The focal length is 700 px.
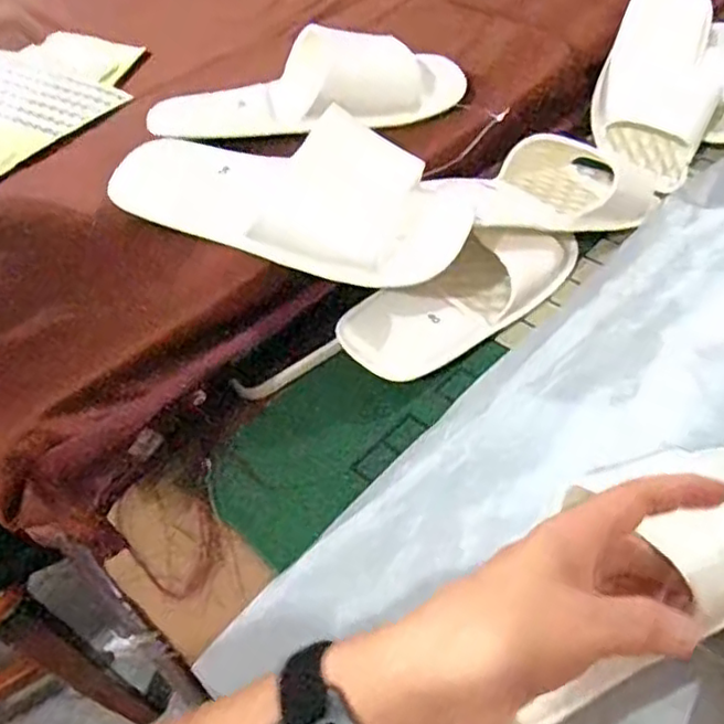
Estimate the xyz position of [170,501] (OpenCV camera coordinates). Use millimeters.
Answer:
(-124, 90, 456)

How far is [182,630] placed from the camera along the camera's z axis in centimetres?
39.7

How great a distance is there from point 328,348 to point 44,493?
215 mm

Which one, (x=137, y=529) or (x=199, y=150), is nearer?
(x=137, y=529)

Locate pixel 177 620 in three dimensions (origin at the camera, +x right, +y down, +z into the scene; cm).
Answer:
(-10.5, 14.7, 40.0)

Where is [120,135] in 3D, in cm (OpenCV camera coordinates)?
(-20.2, -19.0, 59.0)

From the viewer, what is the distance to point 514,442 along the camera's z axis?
46.4cm

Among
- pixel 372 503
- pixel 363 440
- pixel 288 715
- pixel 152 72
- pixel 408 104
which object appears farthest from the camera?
pixel 152 72

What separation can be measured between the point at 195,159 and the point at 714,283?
40.6 cm

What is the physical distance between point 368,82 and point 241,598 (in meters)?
0.371

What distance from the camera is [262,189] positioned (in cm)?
46.0

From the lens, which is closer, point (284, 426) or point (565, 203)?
point (284, 426)

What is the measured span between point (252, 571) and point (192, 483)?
7.6 cm

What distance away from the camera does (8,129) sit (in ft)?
2.299

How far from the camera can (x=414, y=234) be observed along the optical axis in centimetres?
45.7

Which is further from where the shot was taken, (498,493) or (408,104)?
(408,104)

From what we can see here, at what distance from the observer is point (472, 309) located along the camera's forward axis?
52.2 centimetres

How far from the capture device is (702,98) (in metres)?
0.645

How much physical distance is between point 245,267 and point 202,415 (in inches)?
4.34

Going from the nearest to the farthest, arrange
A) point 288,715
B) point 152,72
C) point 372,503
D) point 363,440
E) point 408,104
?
1. point 288,715
2. point 372,503
3. point 363,440
4. point 408,104
5. point 152,72

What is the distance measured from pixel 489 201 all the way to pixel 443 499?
8.71 inches

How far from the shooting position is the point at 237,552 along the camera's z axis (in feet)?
1.410

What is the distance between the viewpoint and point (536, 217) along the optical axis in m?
0.523
